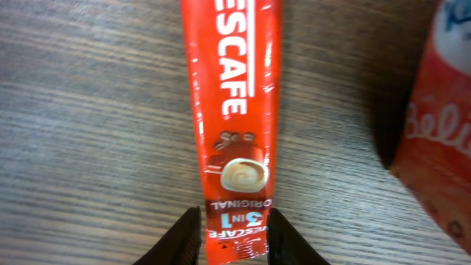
**Question:** In the wrist camera's image, what's the vertical gap between the red packet at [231, 26] and the gripper's pointing direction in millimeters?
**Answer:** 70mm up.

**Question:** Estimate depth: the red packet at [231, 26]. Measure in millimeters.
**Answer:** 67mm.

